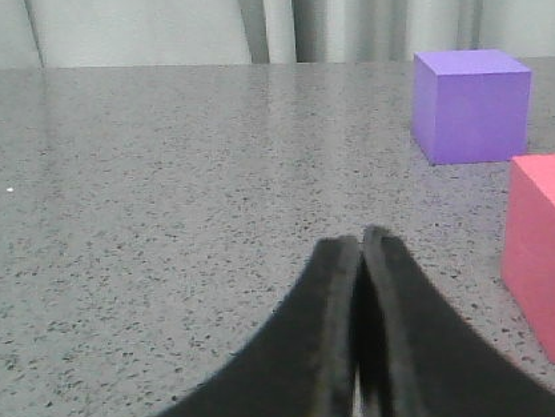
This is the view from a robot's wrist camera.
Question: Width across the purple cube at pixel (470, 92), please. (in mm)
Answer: about 77 mm

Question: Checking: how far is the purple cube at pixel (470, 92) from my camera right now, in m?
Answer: about 0.404 m

